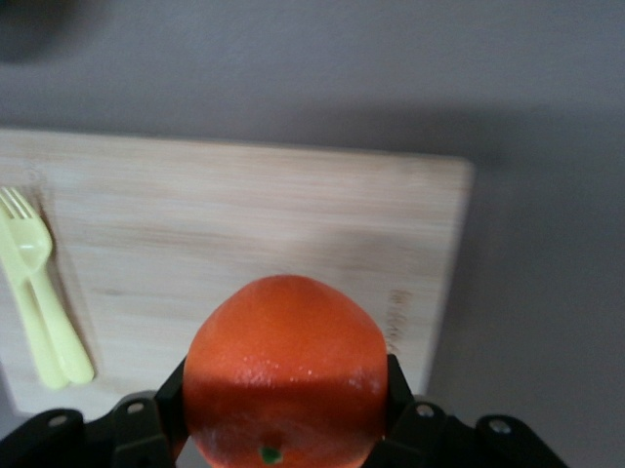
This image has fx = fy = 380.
Q1. Could you estimate how far the board at 245,224 is from the camera?
A1. 237 mm

Q2. Could you estimate how far the orange at 285,362 is from the camera?
A2. 119 mm

Q3. Could you estimate how far the yellow-green fork at 39,293 is from the camera?
A3. 260 mm

